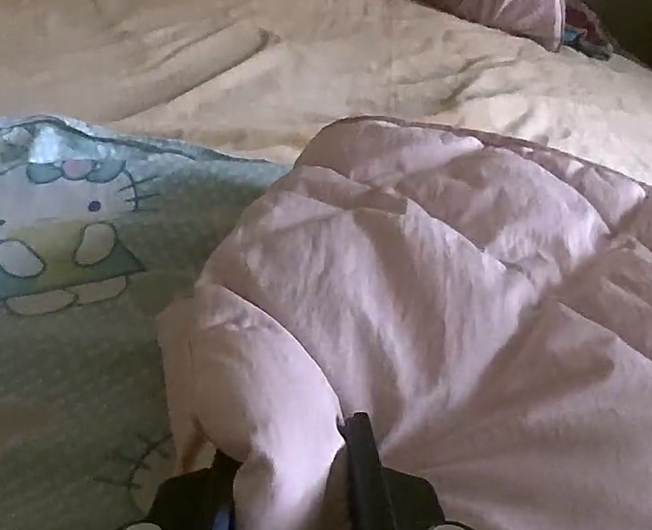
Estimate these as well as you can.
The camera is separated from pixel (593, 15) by 114.7 cm.
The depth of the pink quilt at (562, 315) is 13.9 cm.
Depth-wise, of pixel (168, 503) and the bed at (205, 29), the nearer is pixel (168, 503).
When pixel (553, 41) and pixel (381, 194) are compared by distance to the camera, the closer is pixel (381, 194).
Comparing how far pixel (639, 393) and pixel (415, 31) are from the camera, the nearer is pixel (639, 393).
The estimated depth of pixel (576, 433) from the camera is 11.0 cm.
